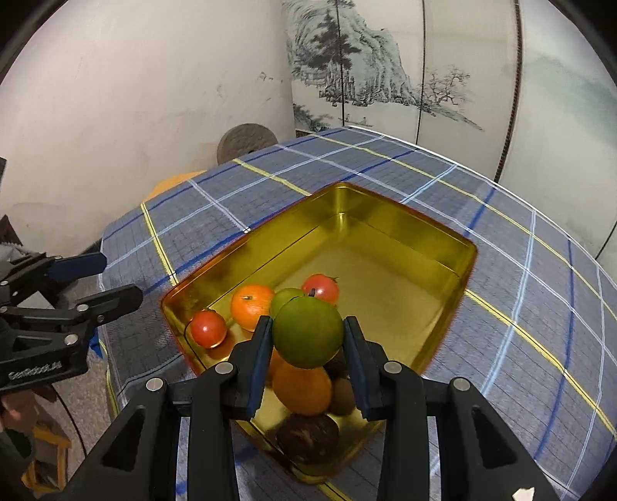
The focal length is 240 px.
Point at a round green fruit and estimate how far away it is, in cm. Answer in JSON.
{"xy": [307, 327], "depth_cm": 10.0}
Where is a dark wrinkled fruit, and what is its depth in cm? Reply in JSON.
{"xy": [307, 439], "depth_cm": 11.1}
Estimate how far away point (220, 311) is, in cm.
20.9
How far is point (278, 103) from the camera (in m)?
1.457
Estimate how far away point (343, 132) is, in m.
0.563
